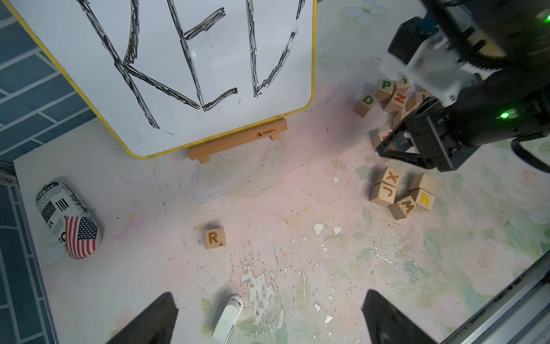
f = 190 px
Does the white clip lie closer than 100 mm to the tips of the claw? no
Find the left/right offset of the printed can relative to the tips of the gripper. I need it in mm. 358 mm to the left
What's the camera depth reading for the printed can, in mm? 344 mm
